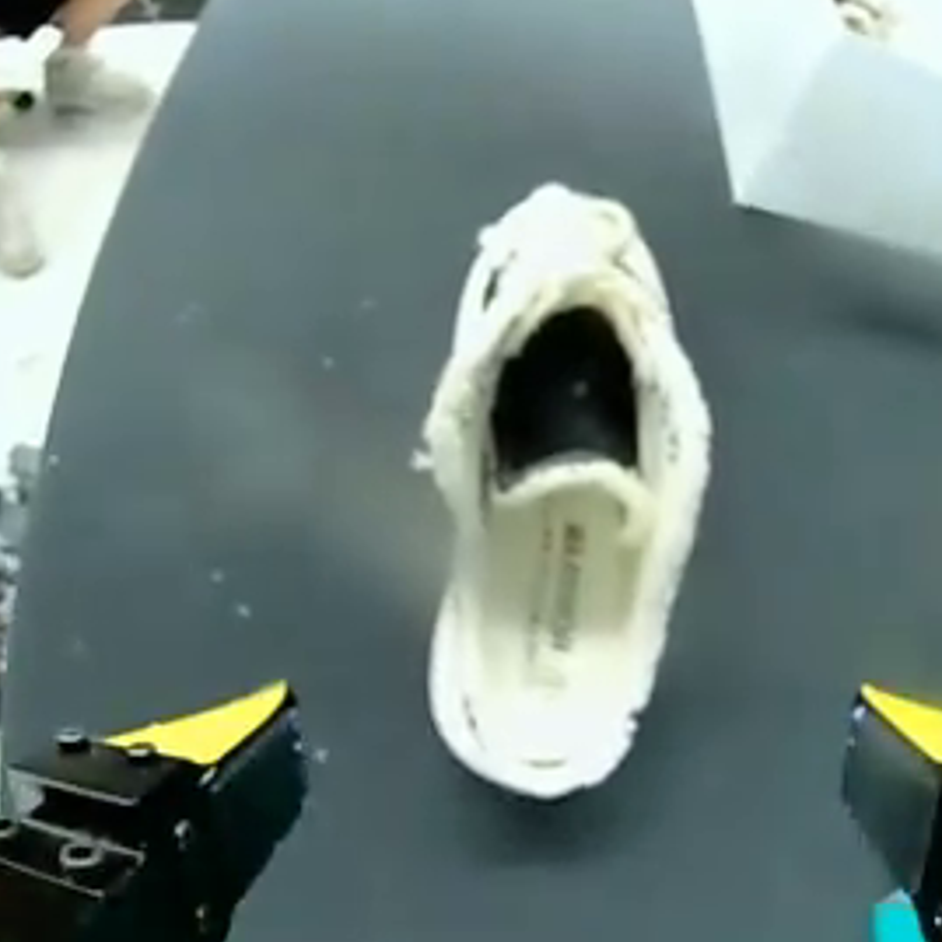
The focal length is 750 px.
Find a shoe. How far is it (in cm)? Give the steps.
Pixel: (569, 435)
Endpoints: (420, 460), (695, 529)
Apparent span = sqrt((695 - 420)^2 + (529 - 460)^2) = 284 px
Physical span ≈ 9.5 cm
Depth = focal length * physical span / apparent span = 750 * 9.5 / 284 = 25.1 cm
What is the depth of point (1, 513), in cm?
78.5
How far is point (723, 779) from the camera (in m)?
0.290
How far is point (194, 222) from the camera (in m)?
0.340
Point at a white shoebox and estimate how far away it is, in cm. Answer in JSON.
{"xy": [912, 103], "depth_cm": 34.9}
